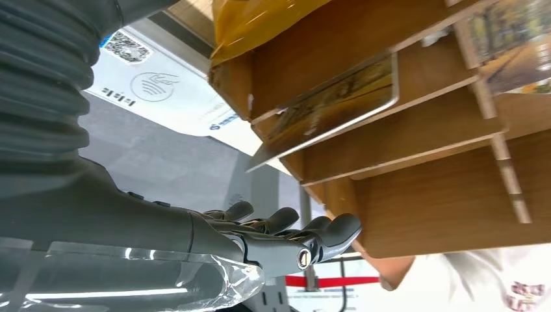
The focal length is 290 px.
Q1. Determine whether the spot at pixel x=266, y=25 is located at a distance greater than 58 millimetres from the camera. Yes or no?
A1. yes

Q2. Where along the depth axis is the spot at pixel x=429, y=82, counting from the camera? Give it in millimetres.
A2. roughly 124 millimetres

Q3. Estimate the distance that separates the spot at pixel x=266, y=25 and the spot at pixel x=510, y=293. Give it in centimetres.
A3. roughly 78.7 centimetres

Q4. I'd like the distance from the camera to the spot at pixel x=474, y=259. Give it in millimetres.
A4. roughly 656 millimetres

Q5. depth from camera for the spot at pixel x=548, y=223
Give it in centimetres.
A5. roughly 16.0 centimetres

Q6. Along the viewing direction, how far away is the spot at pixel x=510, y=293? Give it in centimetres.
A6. roughly 61.6 centimetres

